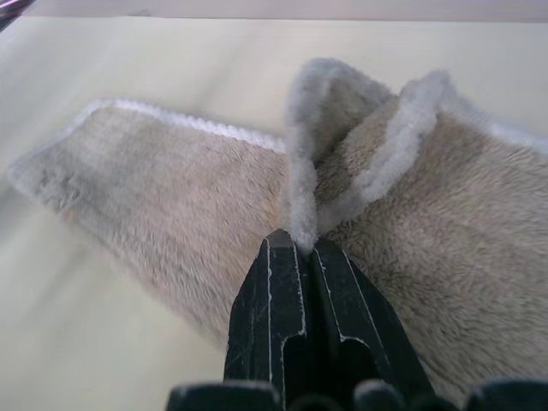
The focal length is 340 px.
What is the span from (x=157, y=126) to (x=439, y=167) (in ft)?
0.608

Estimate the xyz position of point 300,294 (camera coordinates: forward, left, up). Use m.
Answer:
(0.066, -0.006, -0.017)

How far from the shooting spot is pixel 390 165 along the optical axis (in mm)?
99

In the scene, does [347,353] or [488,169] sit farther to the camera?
[488,169]

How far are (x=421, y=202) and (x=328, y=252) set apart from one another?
0.039 metres

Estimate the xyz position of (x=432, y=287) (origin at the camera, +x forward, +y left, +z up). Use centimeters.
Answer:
(9.8, -4.7, -2.4)

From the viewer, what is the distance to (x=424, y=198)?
100mm

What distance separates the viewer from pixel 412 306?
3.83 inches

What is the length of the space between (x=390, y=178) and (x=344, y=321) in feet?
0.172

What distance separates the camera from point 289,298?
6.5cm

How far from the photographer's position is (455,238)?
0.093m

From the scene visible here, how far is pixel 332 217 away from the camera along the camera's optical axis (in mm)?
102

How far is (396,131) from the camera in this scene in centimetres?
10.3

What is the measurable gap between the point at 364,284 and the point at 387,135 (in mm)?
54

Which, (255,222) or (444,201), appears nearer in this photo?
(444,201)

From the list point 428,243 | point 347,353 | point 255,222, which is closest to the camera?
point 347,353

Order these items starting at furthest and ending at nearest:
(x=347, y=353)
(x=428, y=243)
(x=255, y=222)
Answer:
(x=255, y=222) → (x=428, y=243) → (x=347, y=353)

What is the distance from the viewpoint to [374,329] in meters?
0.061

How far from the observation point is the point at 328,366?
0.062 meters

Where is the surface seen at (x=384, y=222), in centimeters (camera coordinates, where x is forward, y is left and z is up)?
(10.0, -3.4, -0.5)

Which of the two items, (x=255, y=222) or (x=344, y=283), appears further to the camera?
(x=255, y=222)

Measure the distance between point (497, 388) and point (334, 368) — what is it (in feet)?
0.081
